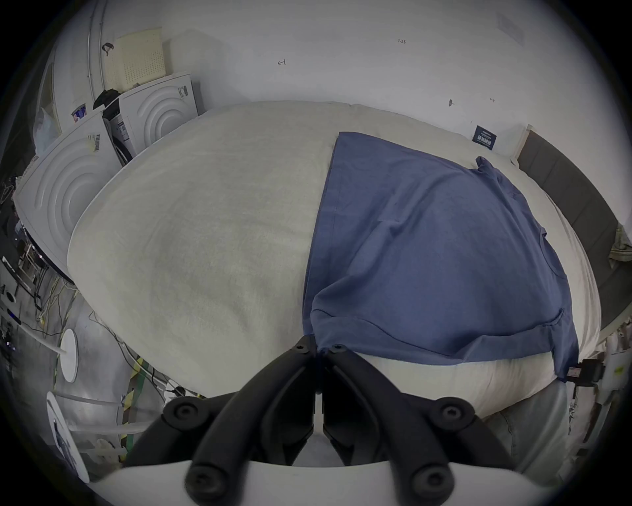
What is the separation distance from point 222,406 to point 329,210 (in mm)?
238

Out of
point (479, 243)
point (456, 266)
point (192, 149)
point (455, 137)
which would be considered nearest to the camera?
point (456, 266)

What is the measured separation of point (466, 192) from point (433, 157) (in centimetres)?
14.4

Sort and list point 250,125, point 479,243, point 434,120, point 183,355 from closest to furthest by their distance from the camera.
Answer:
point 183,355 < point 479,243 < point 250,125 < point 434,120

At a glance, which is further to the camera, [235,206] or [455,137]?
[455,137]

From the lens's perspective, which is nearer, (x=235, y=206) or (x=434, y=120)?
(x=235, y=206)

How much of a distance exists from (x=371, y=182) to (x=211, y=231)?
25.7cm

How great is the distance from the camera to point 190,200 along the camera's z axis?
0.27 m

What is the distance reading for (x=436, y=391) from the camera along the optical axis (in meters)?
0.12

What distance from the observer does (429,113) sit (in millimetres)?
748

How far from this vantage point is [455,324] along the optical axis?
15.8cm

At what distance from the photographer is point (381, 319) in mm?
165

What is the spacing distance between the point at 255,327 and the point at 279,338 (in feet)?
0.08

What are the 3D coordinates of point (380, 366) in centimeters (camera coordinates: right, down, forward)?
(5.7, 10.1, 14.2)

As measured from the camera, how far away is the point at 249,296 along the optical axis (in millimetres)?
179

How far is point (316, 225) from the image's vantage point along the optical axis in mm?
235

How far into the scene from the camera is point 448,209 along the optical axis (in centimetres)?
26.5

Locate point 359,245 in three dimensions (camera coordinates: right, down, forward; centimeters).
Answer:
(5.1, -0.9, 21.4)

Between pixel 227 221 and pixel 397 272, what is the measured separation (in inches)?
8.89

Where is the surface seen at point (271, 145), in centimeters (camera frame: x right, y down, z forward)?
(-10.4, -25.0, 37.9)

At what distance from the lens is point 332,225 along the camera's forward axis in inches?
9.23

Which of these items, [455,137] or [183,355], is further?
[455,137]

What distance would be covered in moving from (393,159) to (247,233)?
0.33 metres
